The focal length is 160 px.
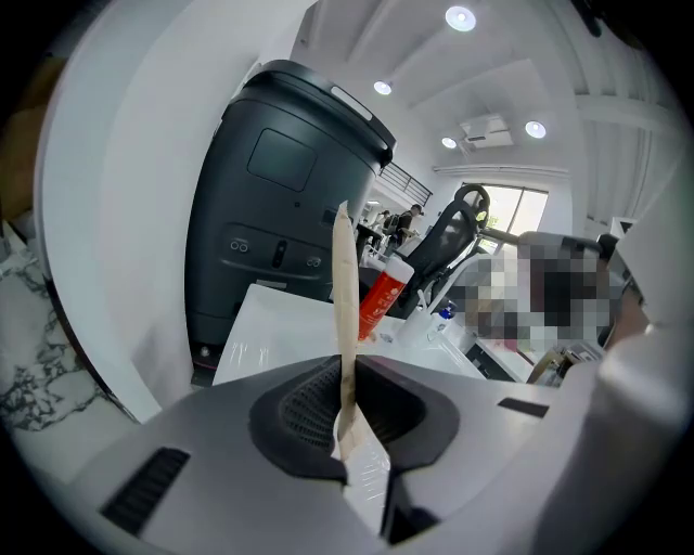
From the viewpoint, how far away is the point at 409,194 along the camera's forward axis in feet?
17.448

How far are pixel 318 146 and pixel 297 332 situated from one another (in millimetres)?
458

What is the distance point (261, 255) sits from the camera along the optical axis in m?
0.440

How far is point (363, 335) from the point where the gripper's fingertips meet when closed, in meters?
0.296

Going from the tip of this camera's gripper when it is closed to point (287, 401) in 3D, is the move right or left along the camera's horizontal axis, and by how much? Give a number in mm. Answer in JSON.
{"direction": "left", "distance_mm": 32}

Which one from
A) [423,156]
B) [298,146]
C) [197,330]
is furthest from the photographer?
[423,156]

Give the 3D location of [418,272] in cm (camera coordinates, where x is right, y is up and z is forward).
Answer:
(34.7, 3.0, 76.2)

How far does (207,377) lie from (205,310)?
0.970 ft

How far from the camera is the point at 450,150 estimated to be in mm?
4209

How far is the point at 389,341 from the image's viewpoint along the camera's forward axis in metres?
0.445

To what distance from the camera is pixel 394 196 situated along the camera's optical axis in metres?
5.267

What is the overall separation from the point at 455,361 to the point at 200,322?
0.874m

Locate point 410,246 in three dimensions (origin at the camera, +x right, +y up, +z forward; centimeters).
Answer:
(53.4, 27.0, 131.2)

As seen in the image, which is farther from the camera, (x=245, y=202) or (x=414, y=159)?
(x=414, y=159)

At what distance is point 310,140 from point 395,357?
61.6 cm

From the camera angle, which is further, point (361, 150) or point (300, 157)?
point (361, 150)

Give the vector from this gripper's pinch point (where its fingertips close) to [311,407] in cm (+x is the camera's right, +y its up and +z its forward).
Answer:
(-2.6, -1.2, -3.9)

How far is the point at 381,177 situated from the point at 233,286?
5879 mm

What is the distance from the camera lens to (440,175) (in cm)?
510.9

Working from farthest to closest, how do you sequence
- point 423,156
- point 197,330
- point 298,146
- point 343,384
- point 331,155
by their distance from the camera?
1. point 423,156
2. point 197,330
3. point 331,155
4. point 298,146
5. point 343,384

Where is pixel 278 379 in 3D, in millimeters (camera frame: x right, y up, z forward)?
(-33, -49, 69)

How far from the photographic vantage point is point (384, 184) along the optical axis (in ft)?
16.643

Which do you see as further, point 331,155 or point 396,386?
point 331,155

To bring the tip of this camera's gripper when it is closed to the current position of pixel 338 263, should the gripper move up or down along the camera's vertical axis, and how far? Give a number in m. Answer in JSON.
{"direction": "up", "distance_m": 0.064}

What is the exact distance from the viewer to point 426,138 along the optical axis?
4.258 metres

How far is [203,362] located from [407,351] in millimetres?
722

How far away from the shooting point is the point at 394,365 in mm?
89
